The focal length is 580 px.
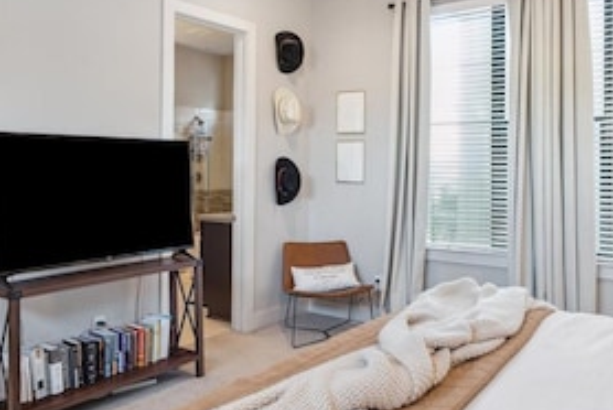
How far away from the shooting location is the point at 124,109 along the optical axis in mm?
3527

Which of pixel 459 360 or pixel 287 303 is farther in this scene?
pixel 287 303

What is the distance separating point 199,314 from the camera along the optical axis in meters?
3.53

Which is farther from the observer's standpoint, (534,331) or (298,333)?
(298,333)

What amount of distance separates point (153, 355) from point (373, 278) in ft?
5.99

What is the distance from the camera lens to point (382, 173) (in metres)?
4.50

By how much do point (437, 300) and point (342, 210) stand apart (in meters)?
2.42

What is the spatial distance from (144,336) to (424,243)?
199 centimetres

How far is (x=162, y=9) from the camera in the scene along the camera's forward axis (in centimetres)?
369

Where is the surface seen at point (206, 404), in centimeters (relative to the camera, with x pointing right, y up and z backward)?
(-24, -49, -153)

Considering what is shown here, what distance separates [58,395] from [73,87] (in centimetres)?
160

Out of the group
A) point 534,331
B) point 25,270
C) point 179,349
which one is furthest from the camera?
point 179,349

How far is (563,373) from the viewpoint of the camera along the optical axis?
180 centimetres

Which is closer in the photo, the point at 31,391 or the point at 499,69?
the point at 31,391

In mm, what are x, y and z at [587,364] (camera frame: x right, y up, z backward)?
(913, -509, -1866)

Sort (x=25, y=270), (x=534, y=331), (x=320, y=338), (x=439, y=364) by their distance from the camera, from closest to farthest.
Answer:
1. (x=439, y=364)
2. (x=534, y=331)
3. (x=25, y=270)
4. (x=320, y=338)

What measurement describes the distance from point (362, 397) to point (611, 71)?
2.99 m

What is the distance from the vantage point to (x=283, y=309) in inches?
188

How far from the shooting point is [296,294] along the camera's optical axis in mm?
4230

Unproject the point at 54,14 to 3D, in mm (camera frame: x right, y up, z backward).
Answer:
(-1348, 1041, -3166)

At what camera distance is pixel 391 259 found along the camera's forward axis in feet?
14.1

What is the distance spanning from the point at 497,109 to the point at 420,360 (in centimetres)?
277

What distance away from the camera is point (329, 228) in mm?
4824
